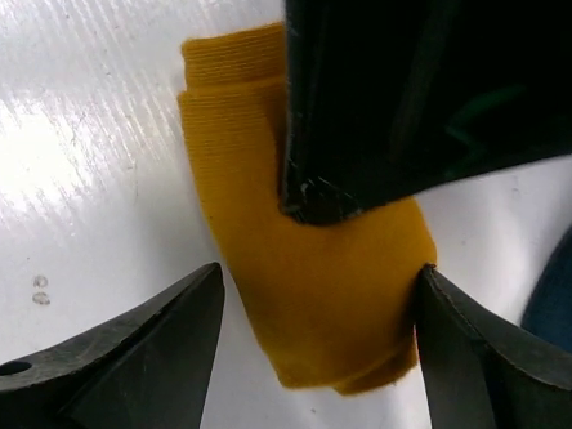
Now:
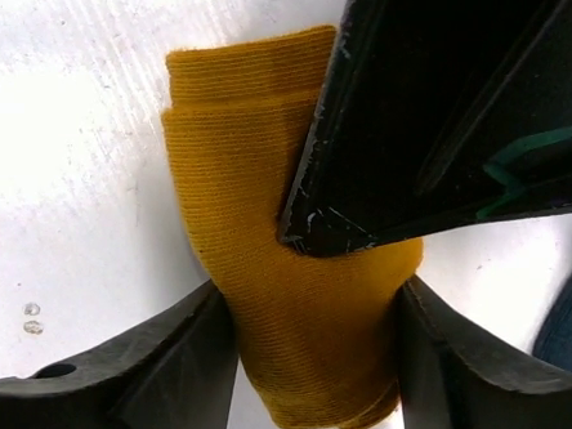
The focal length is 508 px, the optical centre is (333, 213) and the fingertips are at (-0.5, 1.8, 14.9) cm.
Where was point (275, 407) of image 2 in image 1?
[275, 364]
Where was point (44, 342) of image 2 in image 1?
[51, 313]
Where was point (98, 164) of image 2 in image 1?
[100, 145]
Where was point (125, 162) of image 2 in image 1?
[125, 143]
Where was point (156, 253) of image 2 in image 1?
[155, 227]
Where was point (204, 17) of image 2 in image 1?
[195, 9]
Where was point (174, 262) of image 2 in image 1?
[173, 235]
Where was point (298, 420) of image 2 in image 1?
[296, 379]
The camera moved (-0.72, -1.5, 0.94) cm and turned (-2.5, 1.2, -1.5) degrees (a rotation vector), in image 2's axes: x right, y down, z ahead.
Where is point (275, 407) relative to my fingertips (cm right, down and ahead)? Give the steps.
In image 1: (275, 364)
Lens distortion: small
Without the rotation = (275, 364) rotated by (2.5, -1.2, 1.5) degrees = (261, 339)
Disparity in y = 339 - 407 = -68 px
Pixels from centre = 339 - 213 = 126 px
Depth = (focal length × move down - pixels from centre × move ahead) / disparity = (508 × (-1.5) - 126 × 0.94) / (-68) = (-762 - 118.44) / (-68) = -880.44 / (-68) = 12.9 cm
Right of the camera = (x - centre x) × depth / focal length = (275 - 333) × 12.9 / 508 = -1.5 cm
Down from the camera = (y - centre y) × depth / focal length = (407 - 213) × 12.9 / 508 = 4.9 cm
Offset = (right, down, depth) - fingertips = (-1.5, 4.9, 12.9) - (-0.5, 1.8, 14.9) = (-1.0, 3.1, -2.0) cm
Would the fingertips close on that exact spot? maybe
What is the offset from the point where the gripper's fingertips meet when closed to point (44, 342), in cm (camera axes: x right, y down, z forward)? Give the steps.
In image 1: (51, 313)
Lens distortion: small
Without the rotation = (51, 313) rotated by (2.5, -1.2, 1.5) degrees = (37, 284)
Disparity in y = 284 - 342 = -58 px
Pixels from centre = 284 - 213 = 71 px
Depth = (focal length × move down - pixels from centre × move ahead) / disparity = (508 × (-1.5) - 71 × 0.94) / (-58) = (-762 - 66.74) / (-58) = -828.74 / (-58) = 14.3 cm
Right of the camera = (x - centre x) × depth / focal length = (44 - 333) × 14.3 / 508 = -8.1 cm
Down from the camera = (y - centre y) × depth / focal length = (342 - 213) × 14.3 / 508 = 3.6 cm
Offset = (right, down, depth) - fingertips = (-8.1, 3.6, 14.3) - (-0.5, 1.8, 14.9) = (-7.6, 1.8, -0.6) cm
Would the fingertips close on that exact spot? no
